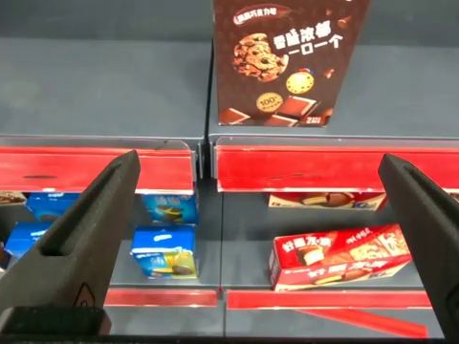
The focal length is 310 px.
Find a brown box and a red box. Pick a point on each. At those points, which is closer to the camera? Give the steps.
Brown box: at (284, 38), depth ≈ 19.7 cm
Red box: at (316, 259), depth ≈ 49.8 cm
Depths: 19.7 < 49.8
Answer: brown box
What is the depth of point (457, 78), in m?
0.30
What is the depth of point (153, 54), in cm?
32.9
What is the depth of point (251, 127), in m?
0.26
